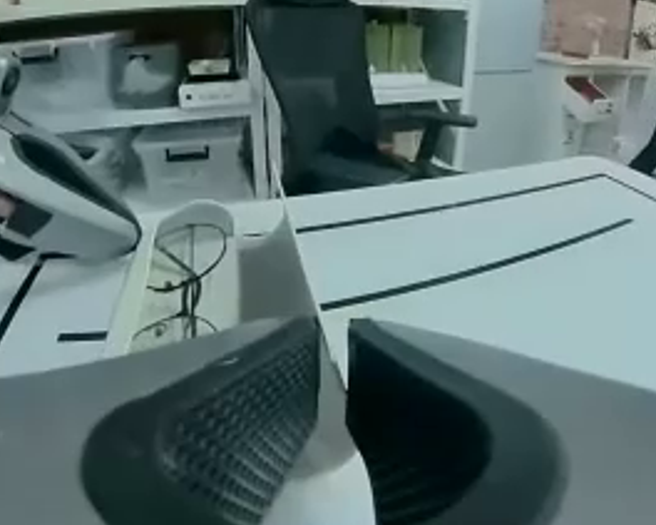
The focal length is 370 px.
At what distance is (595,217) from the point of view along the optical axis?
269 millimetres

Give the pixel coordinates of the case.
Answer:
(185,289)

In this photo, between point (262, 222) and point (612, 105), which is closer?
point (262, 222)

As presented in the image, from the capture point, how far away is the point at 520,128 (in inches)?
76.10

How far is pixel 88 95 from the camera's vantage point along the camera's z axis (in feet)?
3.672

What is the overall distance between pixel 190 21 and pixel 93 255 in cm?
186.5

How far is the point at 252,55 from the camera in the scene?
1.209 meters

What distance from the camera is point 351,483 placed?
0.505 ft

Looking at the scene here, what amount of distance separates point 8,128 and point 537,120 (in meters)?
2.431

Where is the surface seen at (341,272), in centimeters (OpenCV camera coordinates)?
(0.8, 0.6, 23.3)

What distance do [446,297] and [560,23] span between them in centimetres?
314.2

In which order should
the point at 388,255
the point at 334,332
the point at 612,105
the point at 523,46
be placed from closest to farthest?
the point at 334,332
the point at 388,255
the point at 523,46
the point at 612,105

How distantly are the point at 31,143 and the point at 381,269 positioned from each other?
23.2cm

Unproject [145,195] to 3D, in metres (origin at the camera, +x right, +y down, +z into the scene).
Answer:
(-0.793, -0.254, 1.533)

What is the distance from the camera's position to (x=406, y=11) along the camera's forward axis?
166.7cm

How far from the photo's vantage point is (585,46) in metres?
2.341

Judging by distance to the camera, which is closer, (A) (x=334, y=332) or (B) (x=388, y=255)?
(A) (x=334, y=332)

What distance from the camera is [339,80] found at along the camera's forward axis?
3.437 ft
